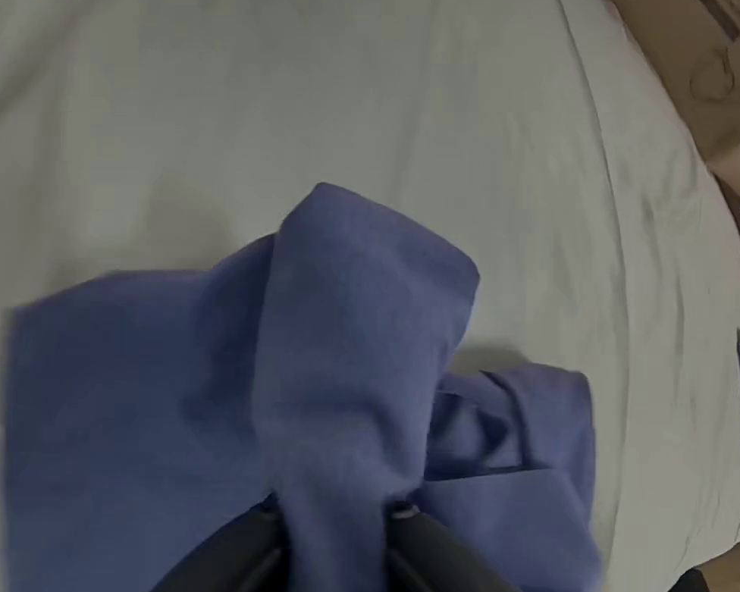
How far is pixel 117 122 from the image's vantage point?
7.84 inches

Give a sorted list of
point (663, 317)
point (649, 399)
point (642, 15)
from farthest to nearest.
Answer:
point (642, 15) → point (663, 317) → point (649, 399)

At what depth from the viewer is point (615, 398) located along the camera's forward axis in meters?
0.284

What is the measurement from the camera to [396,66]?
306 millimetres

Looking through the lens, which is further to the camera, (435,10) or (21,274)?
(435,10)

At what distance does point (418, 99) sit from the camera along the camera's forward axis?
300mm

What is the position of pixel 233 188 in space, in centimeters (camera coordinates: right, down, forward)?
(-7.1, -5.7, 21.4)

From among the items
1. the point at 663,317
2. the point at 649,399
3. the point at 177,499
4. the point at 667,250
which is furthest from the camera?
the point at 667,250

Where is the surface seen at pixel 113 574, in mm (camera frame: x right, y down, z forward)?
(-97, 109, 123)

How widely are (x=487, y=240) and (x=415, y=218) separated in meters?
0.055

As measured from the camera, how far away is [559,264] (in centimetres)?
30.1

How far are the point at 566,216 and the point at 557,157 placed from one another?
2.59 inches

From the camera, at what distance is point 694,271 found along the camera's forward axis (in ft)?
1.391

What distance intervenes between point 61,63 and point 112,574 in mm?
280

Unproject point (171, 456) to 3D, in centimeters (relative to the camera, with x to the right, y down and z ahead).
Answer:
(-7.8, 6.4, 15.2)

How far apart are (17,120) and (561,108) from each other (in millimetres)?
462

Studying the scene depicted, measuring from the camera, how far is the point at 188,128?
0.707 feet

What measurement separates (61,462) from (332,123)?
0.237 meters

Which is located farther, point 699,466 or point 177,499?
point 699,466

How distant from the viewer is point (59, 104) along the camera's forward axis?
0.615ft

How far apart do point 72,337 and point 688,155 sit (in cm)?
82.7

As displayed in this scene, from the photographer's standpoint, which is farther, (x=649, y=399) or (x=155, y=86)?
(x=649, y=399)

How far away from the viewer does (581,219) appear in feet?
1.098
